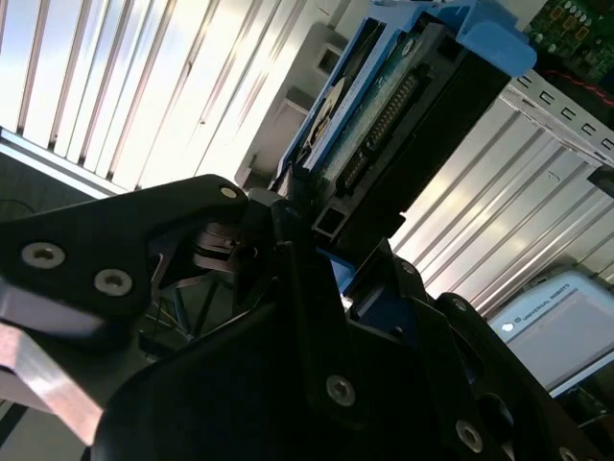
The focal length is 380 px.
Tell me the distance from the viewpoint to the disk seen at (384, 107). No need to be exact. Spell it out.
Answer: eleven centimetres
For this image, determine the depth of the point at (612, 203). No need to be exact. Spell it out.
Answer: fifty centimetres
Which is farther out, the point at (225, 293) or the point at (403, 17)?
Answer: the point at (225, 293)
